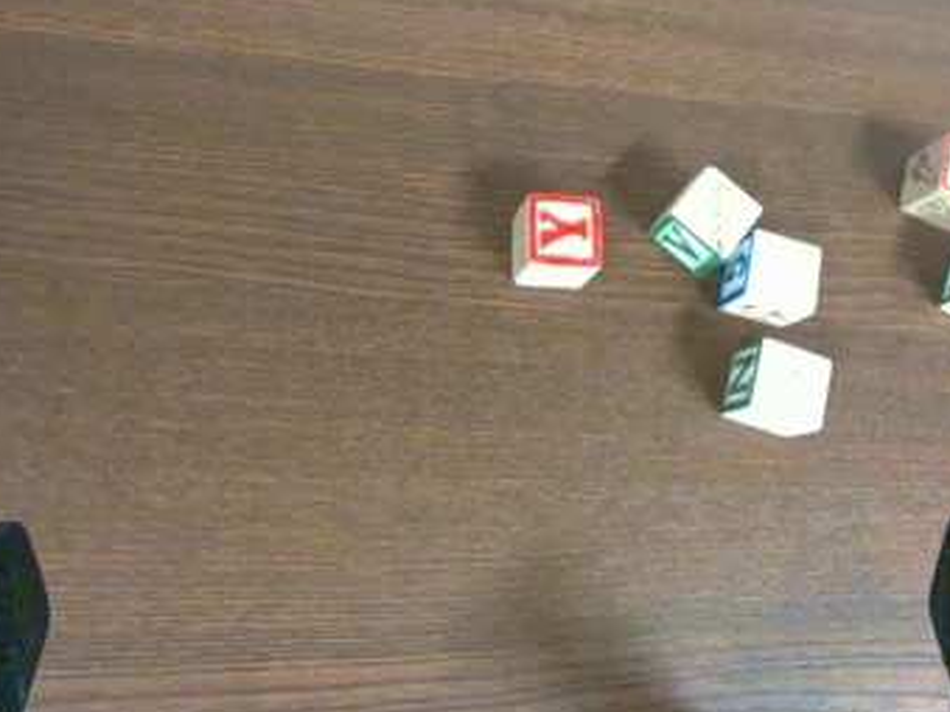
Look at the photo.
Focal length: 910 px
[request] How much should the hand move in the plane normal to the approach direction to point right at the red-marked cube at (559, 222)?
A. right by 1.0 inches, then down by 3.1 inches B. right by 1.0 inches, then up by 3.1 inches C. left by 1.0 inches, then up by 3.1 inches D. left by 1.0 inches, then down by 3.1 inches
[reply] A. right by 1.0 inches, then down by 3.1 inches
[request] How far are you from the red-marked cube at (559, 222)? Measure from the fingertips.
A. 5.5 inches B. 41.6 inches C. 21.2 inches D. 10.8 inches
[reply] D. 10.8 inches
